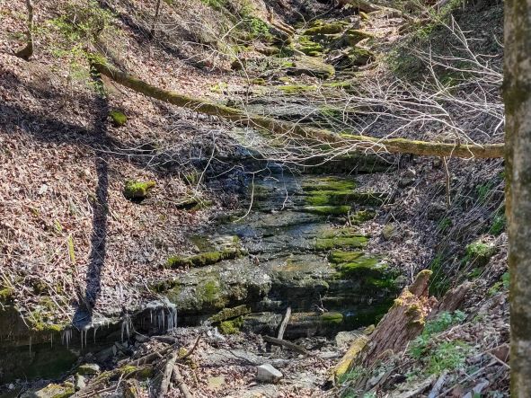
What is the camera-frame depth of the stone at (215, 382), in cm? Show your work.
Edge pixels: (207, 382), (224, 382)
Actual span across the view ≈ 18.7 cm
Apparent span = 224 - 207 = 17 px
Focal length ≈ 550 px
Distance = focal length · actual span / apparent span = 550 · 18.7 / 17 = 605.0 cm
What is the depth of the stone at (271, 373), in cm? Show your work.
Edge pixels: (256, 375), (283, 375)
Actual span across the view ≈ 29.2 cm
Apparent span = 283 - 256 = 27 px
Distance = focal length · actual span / apparent span = 550 · 29.2 / 27 = 594.8 cm
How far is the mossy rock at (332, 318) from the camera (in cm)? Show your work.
Edge pixels: (321, 317), (343, 318)
Actual span across the view ≈ 28.3 cm
Apparent span = √((343 - 321)² + (318 - 317)²) = 22 px
Distance = focal length · actual span / apparent span = 550 · 28.3 / 22 = 707.5 cm
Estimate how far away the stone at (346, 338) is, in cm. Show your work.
Edge pixels: (334, 337), (361, 334)
Actual span across the view ≈ 32.1 cm
Apparent span = √((361 - 334)² + (337 - 334)²) = 27 px
Distance = focal length · actual span / apparent span = 550 · 32.1 / 27 = 653.9 cm
